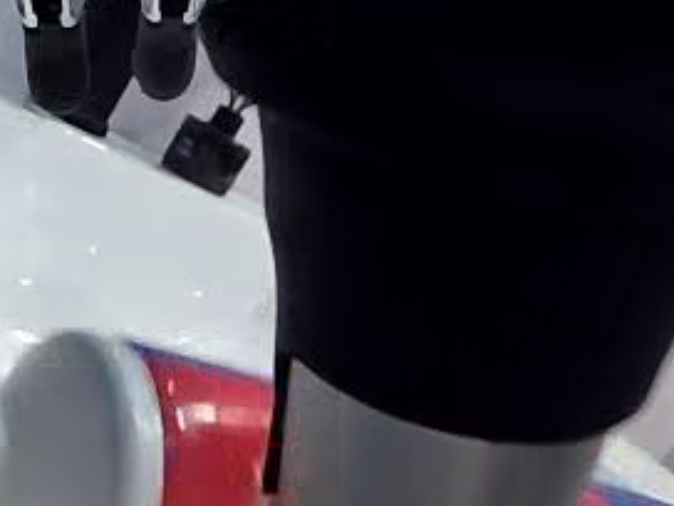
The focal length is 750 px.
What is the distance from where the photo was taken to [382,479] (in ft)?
0.209

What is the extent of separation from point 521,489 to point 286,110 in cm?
3.5

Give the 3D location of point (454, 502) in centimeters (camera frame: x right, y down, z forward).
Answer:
(0.9, 2.0, 6.4)

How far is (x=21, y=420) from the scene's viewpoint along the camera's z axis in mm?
98

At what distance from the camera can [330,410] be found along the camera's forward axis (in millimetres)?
64

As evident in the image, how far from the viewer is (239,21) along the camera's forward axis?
5.5 cm

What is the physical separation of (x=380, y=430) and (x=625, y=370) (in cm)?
1.9

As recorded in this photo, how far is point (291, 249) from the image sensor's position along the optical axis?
0.061m

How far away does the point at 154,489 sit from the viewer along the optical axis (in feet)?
0.292

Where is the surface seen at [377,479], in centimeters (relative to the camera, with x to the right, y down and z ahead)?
(0.3, 1.8, 6.4)

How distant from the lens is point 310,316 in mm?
62

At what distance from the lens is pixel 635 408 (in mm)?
67

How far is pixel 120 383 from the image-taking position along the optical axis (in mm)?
88

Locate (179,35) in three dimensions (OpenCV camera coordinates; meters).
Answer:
(-0.038, -0.052, 0.173)

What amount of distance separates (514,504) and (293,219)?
0.029m
